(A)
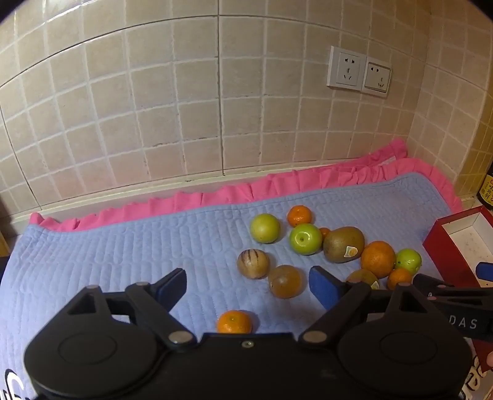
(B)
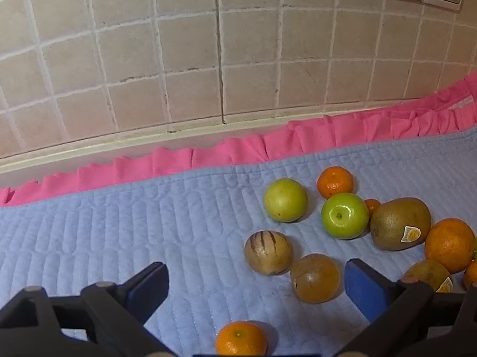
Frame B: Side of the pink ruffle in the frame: right.
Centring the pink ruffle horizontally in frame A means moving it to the left.
